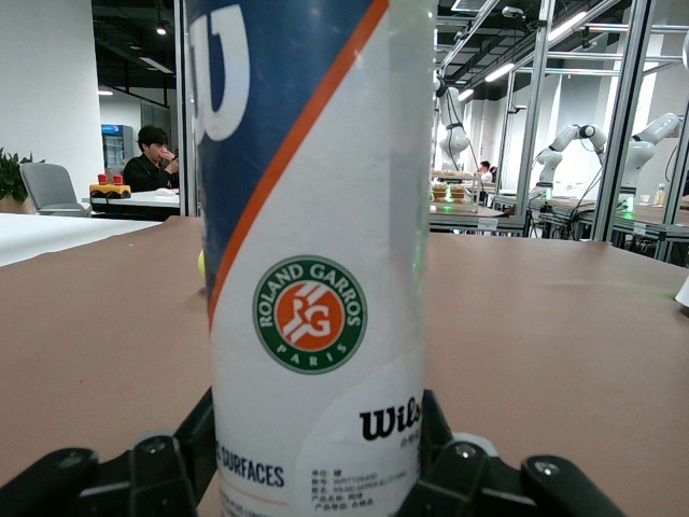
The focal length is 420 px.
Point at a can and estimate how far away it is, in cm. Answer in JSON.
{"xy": [314, 88], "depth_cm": 9.5}
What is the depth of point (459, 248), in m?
0.932
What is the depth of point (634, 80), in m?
1.088
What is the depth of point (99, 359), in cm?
33.9
